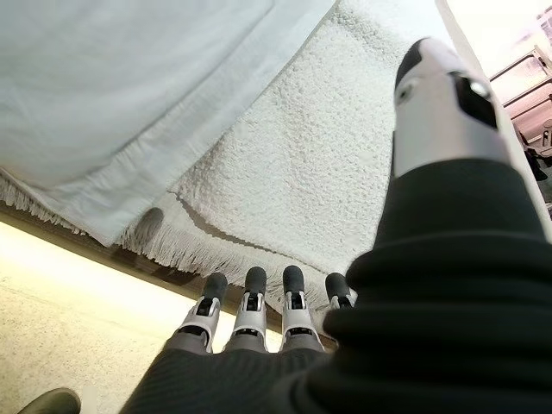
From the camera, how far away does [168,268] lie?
29.6 centimetres

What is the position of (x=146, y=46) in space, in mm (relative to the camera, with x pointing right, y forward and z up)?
(-90, 196, 121)

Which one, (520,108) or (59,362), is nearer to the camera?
(59,362)

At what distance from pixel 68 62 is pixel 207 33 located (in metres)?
0.102

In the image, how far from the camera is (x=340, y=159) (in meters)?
0.305

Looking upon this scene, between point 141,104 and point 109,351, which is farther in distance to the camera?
point 109,351

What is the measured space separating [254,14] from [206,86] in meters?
0.067

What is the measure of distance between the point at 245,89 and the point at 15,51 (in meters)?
0.160

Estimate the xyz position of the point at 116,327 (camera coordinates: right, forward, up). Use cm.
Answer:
(-22.3, 39.3, -17.3)

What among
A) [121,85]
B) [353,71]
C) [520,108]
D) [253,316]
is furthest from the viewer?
[520,108]

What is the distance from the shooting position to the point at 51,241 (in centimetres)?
29.0

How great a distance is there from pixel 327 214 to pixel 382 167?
0.305ft

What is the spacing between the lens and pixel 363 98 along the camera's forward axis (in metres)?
0.303

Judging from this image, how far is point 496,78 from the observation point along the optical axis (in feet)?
9.998

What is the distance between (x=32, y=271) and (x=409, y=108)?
1.541 feet

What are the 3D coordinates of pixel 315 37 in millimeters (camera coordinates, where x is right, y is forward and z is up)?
(44, 252, 164)

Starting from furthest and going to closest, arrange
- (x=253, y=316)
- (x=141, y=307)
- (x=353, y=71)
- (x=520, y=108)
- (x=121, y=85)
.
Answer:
(x=520, y=108)
(x=141, y=307)
(x=353, y=71)
(x=121, y=85)
(x=253, y=316)

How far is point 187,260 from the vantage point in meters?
0.281

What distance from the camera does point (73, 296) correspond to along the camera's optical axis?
375mm

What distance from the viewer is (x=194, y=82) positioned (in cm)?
22.1

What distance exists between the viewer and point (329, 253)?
0.331 metres

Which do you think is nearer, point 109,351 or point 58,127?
point 58,127

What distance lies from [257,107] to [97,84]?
128mm
